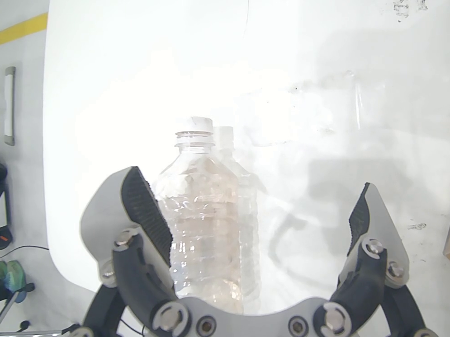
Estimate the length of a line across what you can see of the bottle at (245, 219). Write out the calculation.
Real size ≈ 16.3 cm
Edge pixels: (228, 126), (259, 295)
Size in the image = √((259 − 228)² + (295 − 126)²) = 172 px
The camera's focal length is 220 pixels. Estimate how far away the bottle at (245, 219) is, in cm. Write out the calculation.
Depth = focal length × real size ÷ size in the image = 220 × 16.3 ÷ 172 = 20.8 cm
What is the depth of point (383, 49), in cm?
15.7
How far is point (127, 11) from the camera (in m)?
0.216
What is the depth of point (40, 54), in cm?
112.4
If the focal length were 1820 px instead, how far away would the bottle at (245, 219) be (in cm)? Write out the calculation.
Depth = focal length × real size ÷ size in the image = 1820 × 16.3 ÷ 172 = 172.5 cm
